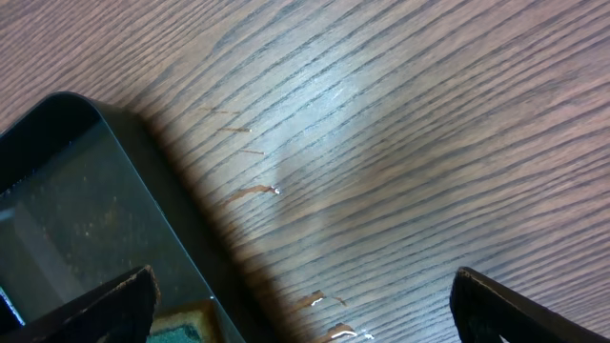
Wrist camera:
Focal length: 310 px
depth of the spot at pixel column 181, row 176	19.9 cm
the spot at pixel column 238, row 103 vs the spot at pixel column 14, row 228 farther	the spot at pixel column 14, row 228
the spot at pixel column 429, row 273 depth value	18.3 cm
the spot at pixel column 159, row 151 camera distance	19.4 cm
